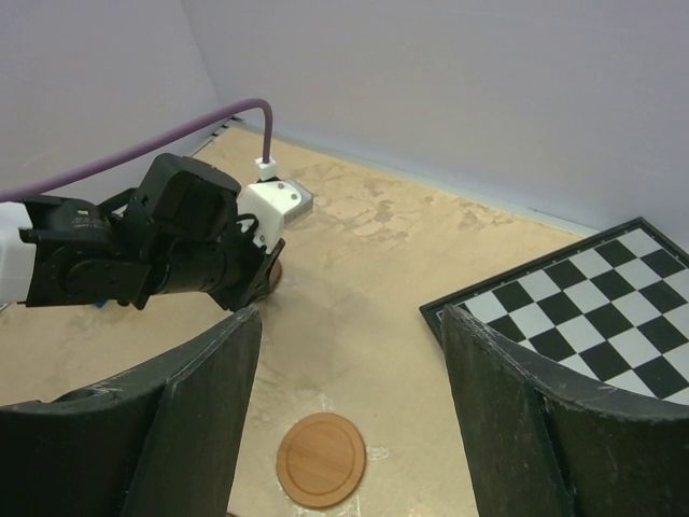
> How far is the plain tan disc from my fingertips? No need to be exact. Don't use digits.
three hundred twenty-four millimetres
